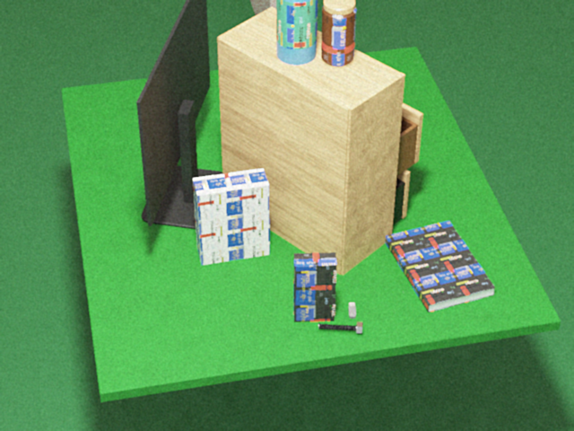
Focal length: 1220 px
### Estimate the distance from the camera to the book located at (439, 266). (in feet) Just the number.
9.2

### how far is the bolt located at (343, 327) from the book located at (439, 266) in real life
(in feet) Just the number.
1.0

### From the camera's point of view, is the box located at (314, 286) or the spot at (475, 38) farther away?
spot at (475, 38)

